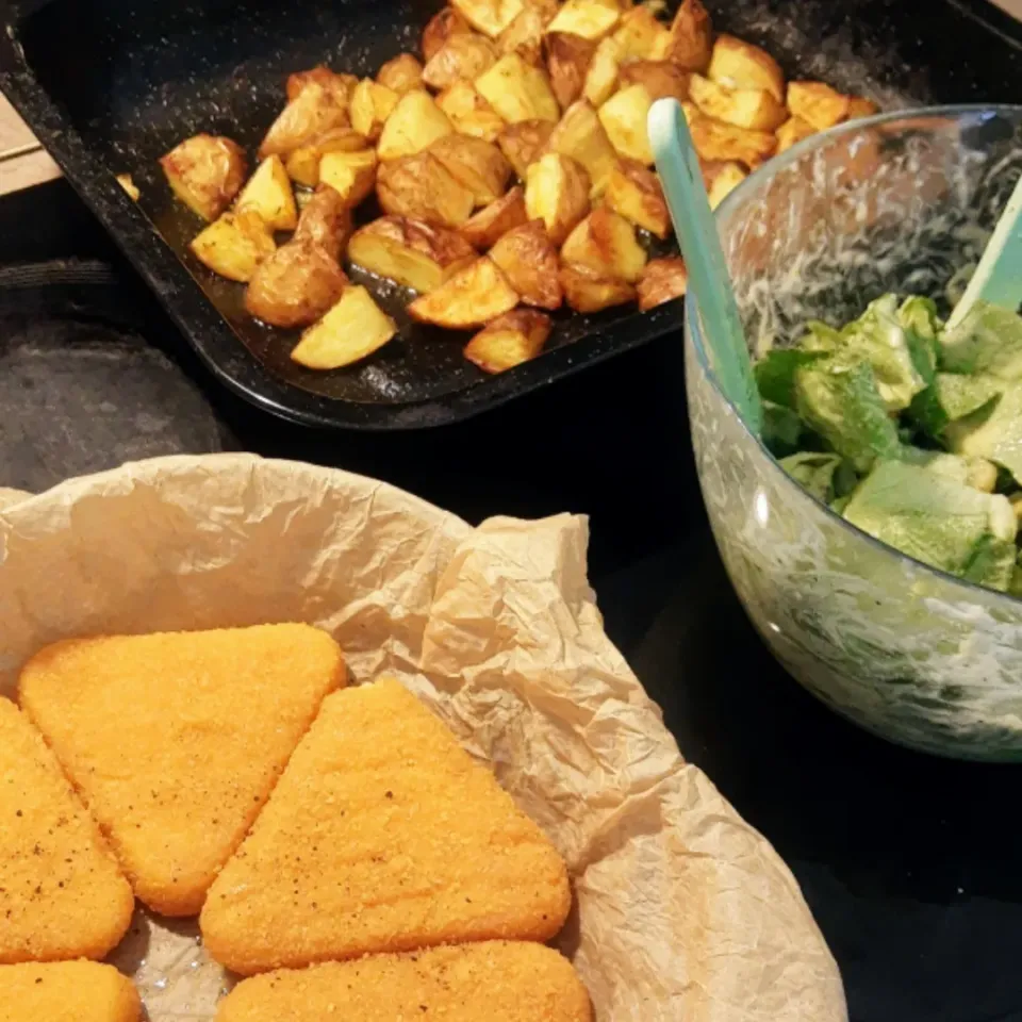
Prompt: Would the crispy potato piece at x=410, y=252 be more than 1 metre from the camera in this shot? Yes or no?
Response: No.

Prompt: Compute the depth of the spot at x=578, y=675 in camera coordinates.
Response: Around 0.526 metres.

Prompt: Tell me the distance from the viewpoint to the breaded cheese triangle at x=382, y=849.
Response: Around 0.538 metres.

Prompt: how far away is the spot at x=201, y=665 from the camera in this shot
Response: Around 0.569 metres.

